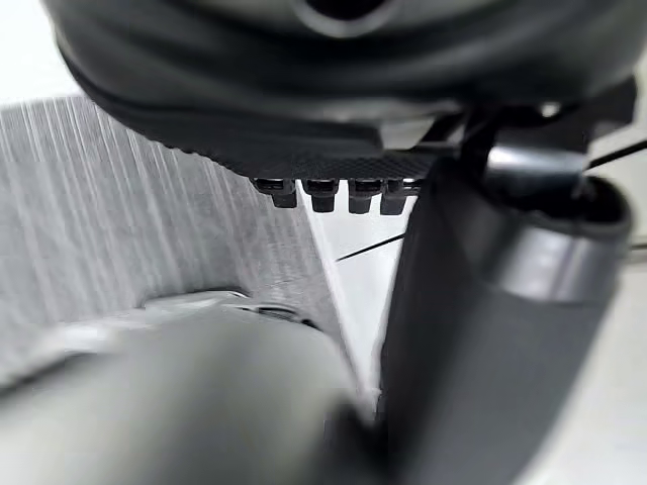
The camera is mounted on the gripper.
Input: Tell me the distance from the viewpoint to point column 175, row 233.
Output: 57.2 cm
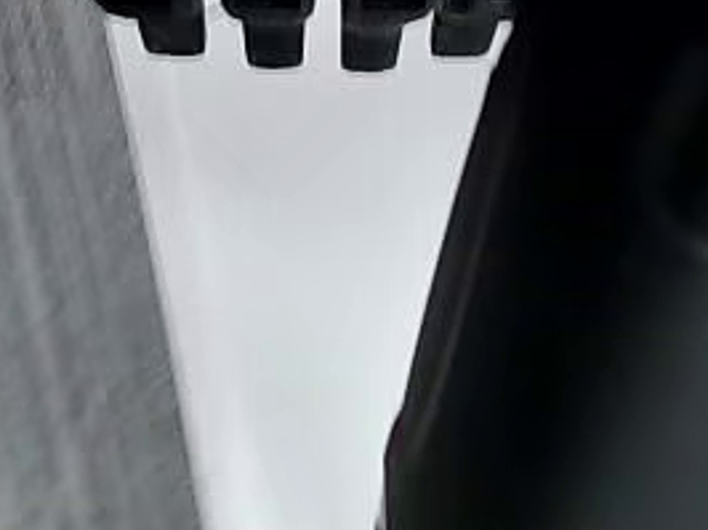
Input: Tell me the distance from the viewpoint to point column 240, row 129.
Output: 50.9 cm
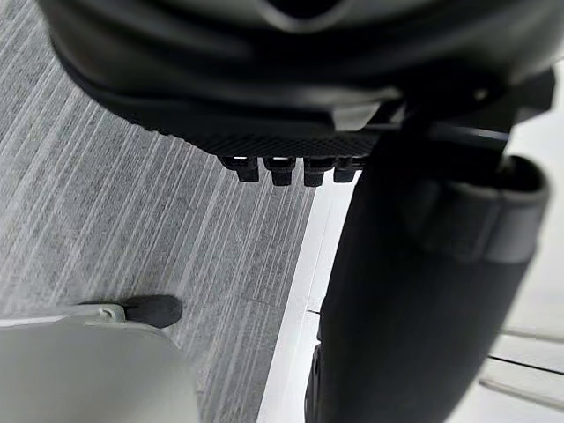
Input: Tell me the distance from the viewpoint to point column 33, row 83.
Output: 48.4 cm
